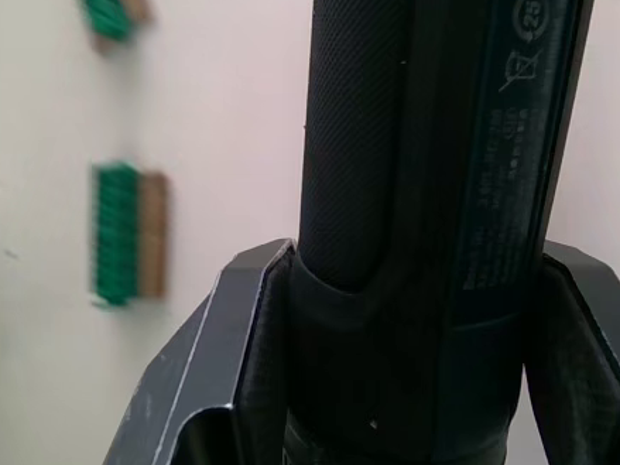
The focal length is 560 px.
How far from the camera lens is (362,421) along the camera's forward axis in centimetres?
7.7

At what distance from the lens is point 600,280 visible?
7.1 cm

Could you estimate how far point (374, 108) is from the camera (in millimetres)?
63

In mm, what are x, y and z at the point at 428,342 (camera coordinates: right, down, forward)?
(15, 14, 69)

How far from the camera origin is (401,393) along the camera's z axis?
73 mm

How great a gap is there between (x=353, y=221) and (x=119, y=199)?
0.460ft

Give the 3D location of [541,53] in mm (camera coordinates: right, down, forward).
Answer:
(26, -20, 59)

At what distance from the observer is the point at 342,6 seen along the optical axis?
6.3 centimetres

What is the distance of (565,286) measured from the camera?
0.236 ft

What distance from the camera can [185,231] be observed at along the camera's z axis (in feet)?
0.618

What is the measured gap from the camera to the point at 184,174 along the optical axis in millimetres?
188

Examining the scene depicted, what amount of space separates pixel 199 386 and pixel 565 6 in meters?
0.059

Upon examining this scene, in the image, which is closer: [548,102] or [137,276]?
[548,102]

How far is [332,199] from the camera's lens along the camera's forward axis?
7.0 cm

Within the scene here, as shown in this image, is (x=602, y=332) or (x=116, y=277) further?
(x=116, y=277)

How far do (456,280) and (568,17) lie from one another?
0.033 metres

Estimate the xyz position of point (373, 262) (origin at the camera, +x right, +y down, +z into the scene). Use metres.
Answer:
(0.008, 0.004, 0.068)

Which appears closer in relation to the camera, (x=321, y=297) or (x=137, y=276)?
(x=321, y=297)

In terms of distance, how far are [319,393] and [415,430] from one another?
0.014m

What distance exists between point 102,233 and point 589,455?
6.51 inches
